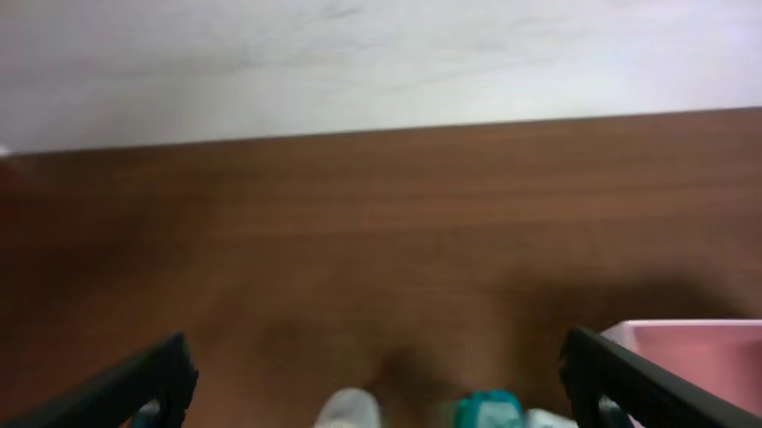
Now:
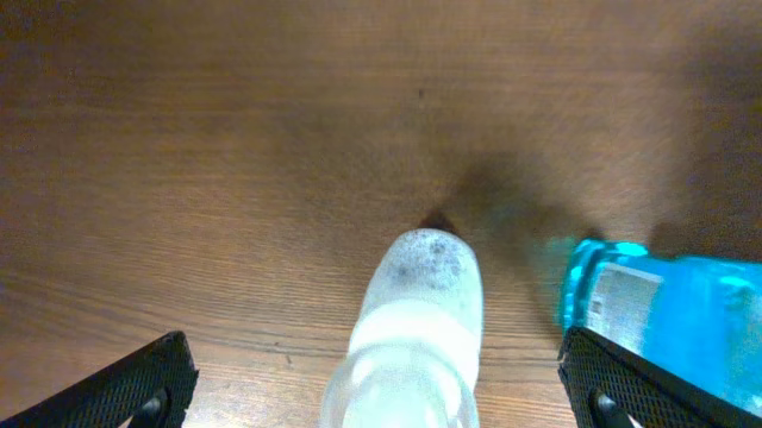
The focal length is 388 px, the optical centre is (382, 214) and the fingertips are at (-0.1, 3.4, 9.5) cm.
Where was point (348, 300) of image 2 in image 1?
out of view
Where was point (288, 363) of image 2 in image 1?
out of view
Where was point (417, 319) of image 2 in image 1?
out of view
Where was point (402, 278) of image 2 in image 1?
[336, 416]
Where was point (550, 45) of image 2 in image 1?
[429, 281]
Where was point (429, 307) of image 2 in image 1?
out of view
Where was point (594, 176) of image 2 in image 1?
[464, 359]
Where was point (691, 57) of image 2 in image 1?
[507, 284]
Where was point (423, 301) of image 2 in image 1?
[349, 426]
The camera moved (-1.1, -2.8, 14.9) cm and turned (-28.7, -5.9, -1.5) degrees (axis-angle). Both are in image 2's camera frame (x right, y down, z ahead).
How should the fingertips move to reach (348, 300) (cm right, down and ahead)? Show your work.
In image 1: out of view, so can't triangulate
Depth ≈ 25.4 cm
Right of the camera = (x − centre x) × depth / focal length = (348 − 382) × 25.4 / 388 = -2.2 cm
Down from the camera = (y − centre y) × depth / focal length = (300 − 214) × 25.4 / 388 = 5.6 cm
Offset = (right, down, depth) − fingertips = (-2.2, 5.6, 25.4) − (-0.1, 3.4, 9.5) = (-2.1, 2.2, 15.9) cm
Between the fingers? no
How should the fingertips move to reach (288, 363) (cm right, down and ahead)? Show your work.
In image 1: out of view, so can't triangulate
Depth ≈ 26.0 cm
Right of the camera = (x − centre x) × depth / focal length = (288 − 382) × 26.0 / 388 = -6.3 cm
Down from the camera = (y − centre y) × depth / focal length = (363 − 214) × 26.0 / 388 = 10.0 cm
Offset = (right, down, depth) − fingertips = (-6.3, 10.0, 26.0) − (-0.1, 3.4, 9.5) = (-6.2, 6.6, 16.5) cm
Between the fingers? no
